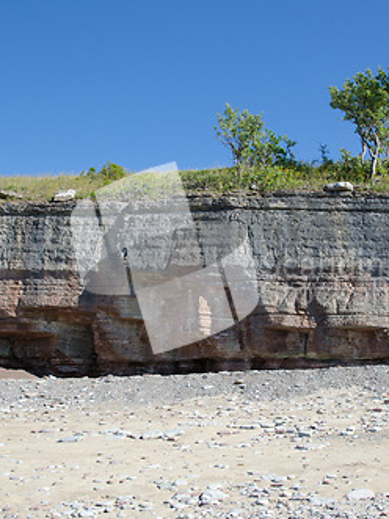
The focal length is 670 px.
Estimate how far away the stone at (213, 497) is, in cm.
705.1
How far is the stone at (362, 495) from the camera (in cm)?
707.4
